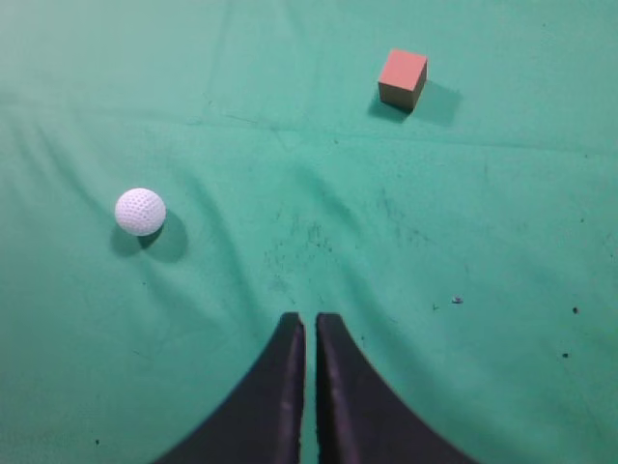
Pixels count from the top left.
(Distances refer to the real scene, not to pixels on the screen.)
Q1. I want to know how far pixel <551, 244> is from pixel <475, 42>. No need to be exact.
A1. 18 cm

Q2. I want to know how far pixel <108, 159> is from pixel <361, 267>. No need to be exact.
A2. 26 cm

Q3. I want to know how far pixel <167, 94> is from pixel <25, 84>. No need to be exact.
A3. 18 cm

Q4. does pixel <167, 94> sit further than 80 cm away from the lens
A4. no

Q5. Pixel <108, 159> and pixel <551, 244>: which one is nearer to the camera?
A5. pixel <551, 244>

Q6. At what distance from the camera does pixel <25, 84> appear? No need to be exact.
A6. 51 cm

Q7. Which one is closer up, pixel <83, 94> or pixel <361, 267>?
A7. pixel <361, 267>

